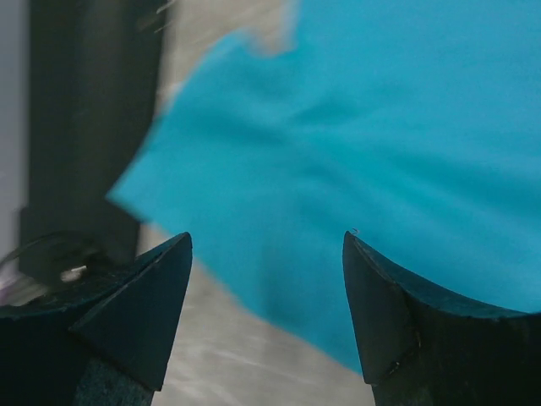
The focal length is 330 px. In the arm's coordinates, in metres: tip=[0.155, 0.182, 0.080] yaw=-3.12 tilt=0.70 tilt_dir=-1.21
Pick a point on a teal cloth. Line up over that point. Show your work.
Teal cloth: pixel (393, 128)
Spot straight below the gripper: (300, 206)
Gap right in the image ≈ 0.054 m
Gap up in the image ≈ 0.049 m
Image right, in the arm's axes = (cos(yaw), sin(yaw)) = (cos(-3.12), sin(-3.12)) = (-1.000, -0.022)
Image up, in the arm's axes = (-sin(yaw), cos(yaw)) = (0.022, -1.000)
Move = gap right × image right + gap up × image up = 0.054 × (-1.000, -0.022) + 0.049 × (0.022, -1.000) = (-0.053, -0.050) m
Target = tip + move = (0.155, 0.182) + (-0.053, -0.050) = (0.102, 0.132) m
Distance to move = √((-0.053)² + (-0.050)²) = 0.073 m
Already lined up (within 0.02 m)? 0.073 ≥ 0.02, so no
